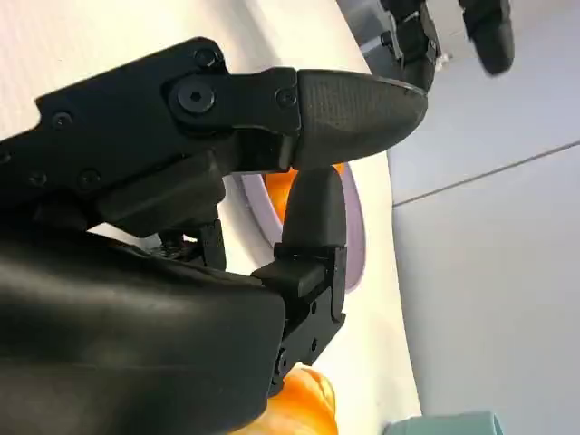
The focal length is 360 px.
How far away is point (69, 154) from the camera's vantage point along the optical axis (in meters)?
0.06

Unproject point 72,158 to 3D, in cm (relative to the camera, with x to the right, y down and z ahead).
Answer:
(-3.7, -1.0, 6.0)

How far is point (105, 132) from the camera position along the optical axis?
61 millimetres

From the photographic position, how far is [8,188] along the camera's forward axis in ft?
0.19

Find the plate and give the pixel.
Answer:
[349, 227]

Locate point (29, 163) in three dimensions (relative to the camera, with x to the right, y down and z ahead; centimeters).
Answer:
(-4.4, -0.9, 5.9)

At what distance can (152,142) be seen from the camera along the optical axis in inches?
2.48

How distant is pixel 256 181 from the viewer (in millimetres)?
227

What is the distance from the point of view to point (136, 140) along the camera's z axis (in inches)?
2.45

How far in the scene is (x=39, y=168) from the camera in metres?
0.06

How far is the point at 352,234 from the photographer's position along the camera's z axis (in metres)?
0.35
